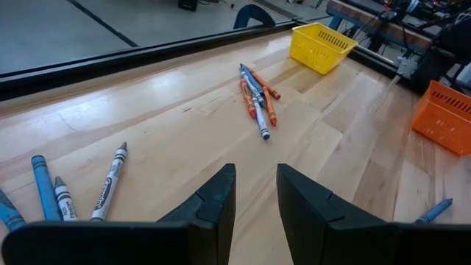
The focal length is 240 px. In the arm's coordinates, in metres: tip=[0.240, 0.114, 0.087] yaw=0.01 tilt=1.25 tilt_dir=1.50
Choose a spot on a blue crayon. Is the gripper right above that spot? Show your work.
Blue crayon: at (38, 161)
Spot straight below the gripper: below the image
Gap right in the image ≈ -0.148 m
Gap up in the image ≈ 0.057 m
Image right, in the arm's axes = (cos(yaw), sin(yaw)) = (cos(0.01), sin(0.01)) = (1.000, 0.010)
Image up, in the arm's axes = (-sin(yaw), cos(yaw)) = (-0.010, 1.000)
Move = gap right × image right + gap up × image up = -0.148 × (1.000, 0.010) + 0.057 × (-0.010, 1.000) = (-0.149, 0.056) m
Goal = tip + move = (0.240, 0.114) + (-0.149, 0.056) = (0.091, 0.170) m
Distance to move = √((-0.149)² + 0.056²) = 0.159 m
Lined up (within 0.02 m)? 0.159 ≥ 0.02, so no
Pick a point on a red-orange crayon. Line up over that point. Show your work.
Red-orange crayon: at (246, 92)
Spot straight below the gripper: below the image
Gap right in the image ≈ 0.024 m
Gap up in the image ≈ 0.243 m
Image right, in the arm's axes = (cos(yaw), sin(yaw)) = (cos(0.01), sin(0.01)) = (1.000, 0.010)
Image up, in the arm's axes = (-sin(yaw), cos(yaw)) = (-0.010, 1.000)
Move = gap right × image right + gap up × image up = 0.024 × (1.000, 0.010) + 0.243 × (-0.010, 1.000) = (0.022, 0.243) m
Goal = tip + move = (0.240, 0.114) + (0.022, 0.243) = (0.262, 0.357) m
Distance to move = √(0.022² + 0.243²) = 0.244 m
Lined up already (within 0.02 m)? 0.244 ≥ 0.02, so no
